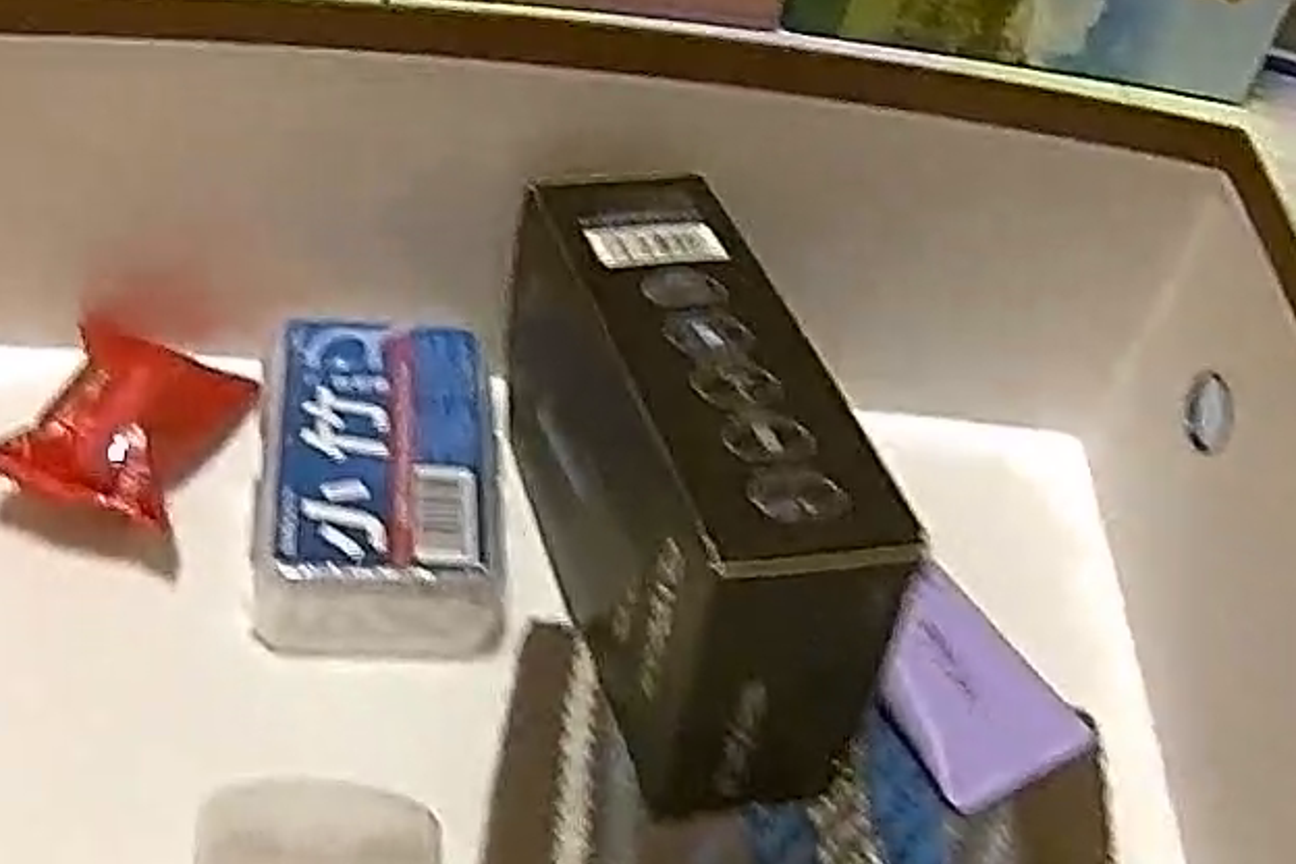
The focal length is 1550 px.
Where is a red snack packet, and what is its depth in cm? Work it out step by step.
Location: (104, 449)
Opposite edges: (62, 384), (190, 476)
Size in pixels = sqrt((190 - 62)^2 + (476 - 384)^2) = 158 px
Physical size ≈ 4.0 cm
Distance = focal length * physical size / size in pixels = 1550 * 4.0 / 158 = 39.2 cm
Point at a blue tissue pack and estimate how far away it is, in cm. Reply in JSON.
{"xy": [381, 507], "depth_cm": 35.3}
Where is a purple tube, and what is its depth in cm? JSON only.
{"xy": [987, 686], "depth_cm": 34.6}
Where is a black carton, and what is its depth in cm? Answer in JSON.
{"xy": [705, 474], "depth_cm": 28.6}
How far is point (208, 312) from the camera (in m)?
0.398
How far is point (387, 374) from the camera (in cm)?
37.6
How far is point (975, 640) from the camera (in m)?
0.353
